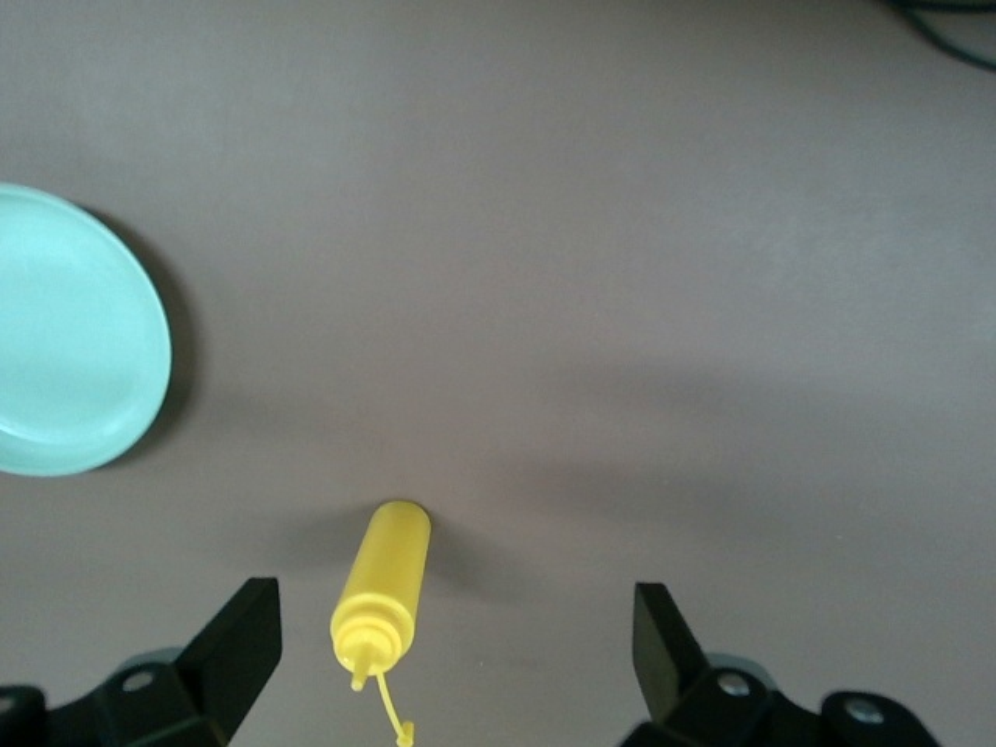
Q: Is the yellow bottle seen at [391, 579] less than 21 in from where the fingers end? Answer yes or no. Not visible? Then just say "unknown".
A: Yes.
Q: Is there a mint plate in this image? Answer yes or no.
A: Yes.
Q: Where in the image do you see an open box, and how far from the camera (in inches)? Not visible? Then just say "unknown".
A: unknown
